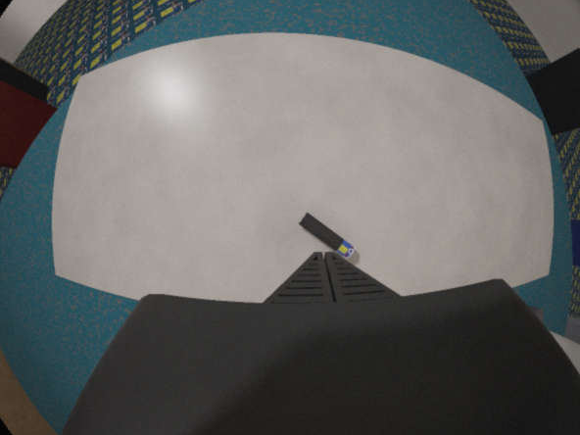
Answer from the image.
A string stretched from the spot at pixel (495, 165) to the battery at (326, 235) would measure 211 millimeters.
Measured from the camera, the battery at (326, 235) is 152 millimeters away.
The 3D distance between the spot at pixel (459, 77) and the spot at pixel (218, 86) comes to 255 millimeters.
The distance from the spot at pixel (237, 32) to the spot at pixel (291, 265) is 222 millimeters.
